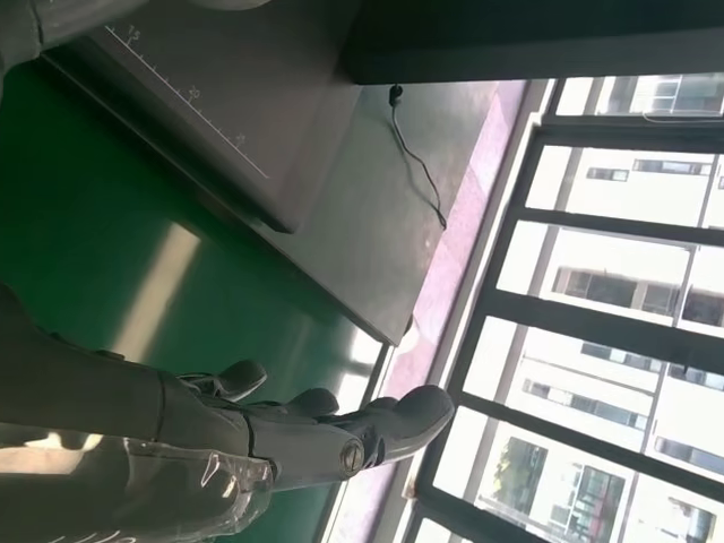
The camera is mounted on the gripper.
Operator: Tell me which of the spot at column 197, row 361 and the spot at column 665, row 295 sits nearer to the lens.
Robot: The spot at column 197, row 361.
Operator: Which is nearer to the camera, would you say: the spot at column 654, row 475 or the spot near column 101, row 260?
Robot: The spot near column 101, row 260.
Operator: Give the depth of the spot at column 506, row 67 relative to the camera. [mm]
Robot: 367mm.
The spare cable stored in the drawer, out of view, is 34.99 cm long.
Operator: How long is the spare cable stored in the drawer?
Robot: The spare cable in the drawer is 34.99 cm long.
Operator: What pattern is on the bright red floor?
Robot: The floor is green, not red.
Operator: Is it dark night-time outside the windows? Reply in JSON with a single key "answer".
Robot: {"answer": "no"}
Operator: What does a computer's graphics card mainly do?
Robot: It processes and renders images for output to a display.
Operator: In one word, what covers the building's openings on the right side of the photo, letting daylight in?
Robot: Windows
